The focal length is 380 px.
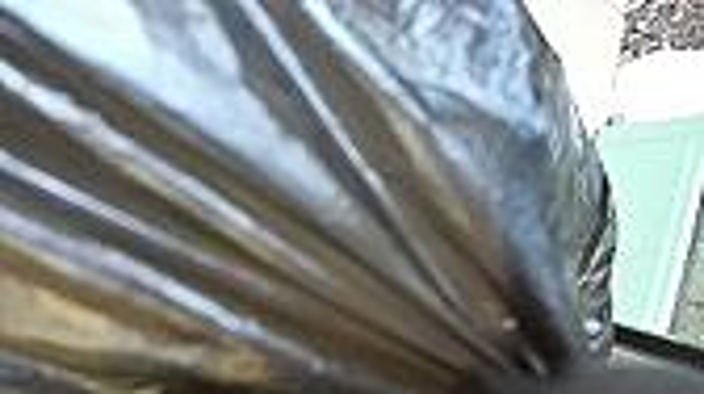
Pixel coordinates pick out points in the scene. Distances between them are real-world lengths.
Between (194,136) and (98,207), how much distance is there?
2.6 centimetres

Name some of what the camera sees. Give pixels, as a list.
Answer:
- trash bag (312,182)

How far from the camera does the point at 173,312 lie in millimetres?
93

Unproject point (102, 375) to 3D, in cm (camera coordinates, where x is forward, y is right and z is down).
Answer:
(9.2, -6.0, 4.3)

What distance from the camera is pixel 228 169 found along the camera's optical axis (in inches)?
3.73

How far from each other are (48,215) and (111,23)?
0.144 ft

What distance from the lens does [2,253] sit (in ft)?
0.23

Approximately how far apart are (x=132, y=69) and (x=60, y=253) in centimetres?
4.4

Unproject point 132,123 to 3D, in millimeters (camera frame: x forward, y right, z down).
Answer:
(86, -50, -17)

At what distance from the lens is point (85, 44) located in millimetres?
82

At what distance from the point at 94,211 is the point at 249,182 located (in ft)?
0.11

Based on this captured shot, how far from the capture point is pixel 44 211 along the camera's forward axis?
81 mm

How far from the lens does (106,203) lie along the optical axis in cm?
8.6

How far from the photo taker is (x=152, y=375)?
9.5 cm

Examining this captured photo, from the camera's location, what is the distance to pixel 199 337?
9.6cm
